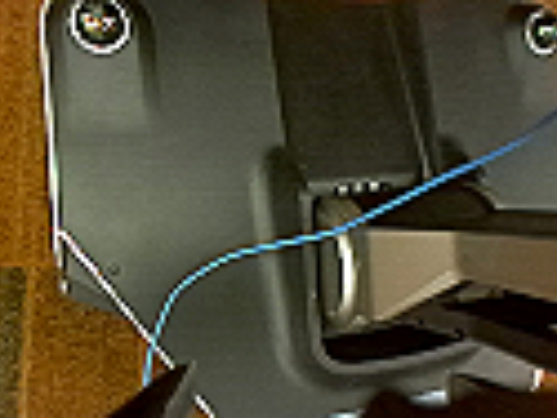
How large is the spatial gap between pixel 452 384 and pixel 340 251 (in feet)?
0.48

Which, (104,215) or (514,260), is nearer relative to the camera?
(514,260)

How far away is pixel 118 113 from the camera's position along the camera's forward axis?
375 mm

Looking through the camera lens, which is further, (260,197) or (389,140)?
(389,140)

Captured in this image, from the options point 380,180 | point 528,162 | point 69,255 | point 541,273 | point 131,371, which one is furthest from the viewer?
point 131,371

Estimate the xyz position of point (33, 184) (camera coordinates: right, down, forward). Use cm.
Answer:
(-38.1, -3.8, 60.5)

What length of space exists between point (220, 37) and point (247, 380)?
33.9 centimetres

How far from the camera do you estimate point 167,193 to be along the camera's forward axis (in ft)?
1.24

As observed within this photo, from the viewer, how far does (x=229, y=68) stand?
0.41m

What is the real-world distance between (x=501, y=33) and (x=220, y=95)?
1.236 ft

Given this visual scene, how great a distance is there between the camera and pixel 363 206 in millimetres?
349

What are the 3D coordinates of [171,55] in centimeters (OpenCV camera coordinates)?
(-10.7, -15.3, 39.5)

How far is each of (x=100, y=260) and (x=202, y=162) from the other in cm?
13.1

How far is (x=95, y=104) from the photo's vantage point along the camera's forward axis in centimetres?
37.0

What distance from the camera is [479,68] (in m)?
0.51

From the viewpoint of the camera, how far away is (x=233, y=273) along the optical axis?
1.232ft

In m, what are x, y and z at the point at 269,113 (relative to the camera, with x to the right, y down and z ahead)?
(-0.010, -0.099, 0.415)

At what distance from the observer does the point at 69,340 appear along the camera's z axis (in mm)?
625

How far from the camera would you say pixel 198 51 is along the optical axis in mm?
404

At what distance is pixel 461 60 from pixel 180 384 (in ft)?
1.70

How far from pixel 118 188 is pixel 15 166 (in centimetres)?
34.5

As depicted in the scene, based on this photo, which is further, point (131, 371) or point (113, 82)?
point (131, 371)

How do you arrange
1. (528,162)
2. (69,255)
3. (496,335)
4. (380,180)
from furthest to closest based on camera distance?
(528,162) > (380,180) > (69,255) > (496,335)
